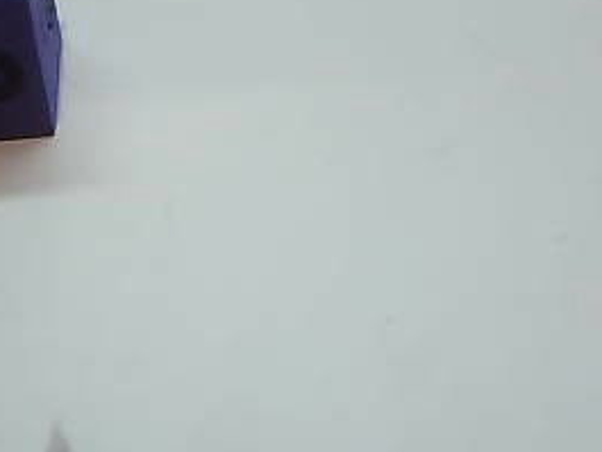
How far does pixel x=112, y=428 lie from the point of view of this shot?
245 millimetres

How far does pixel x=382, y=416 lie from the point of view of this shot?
249 millimetres

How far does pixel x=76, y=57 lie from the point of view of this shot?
346 millimetres

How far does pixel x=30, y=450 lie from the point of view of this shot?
240 millimetres

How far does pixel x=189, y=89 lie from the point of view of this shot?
333 millimetres

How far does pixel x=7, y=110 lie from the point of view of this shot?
309 millimetres

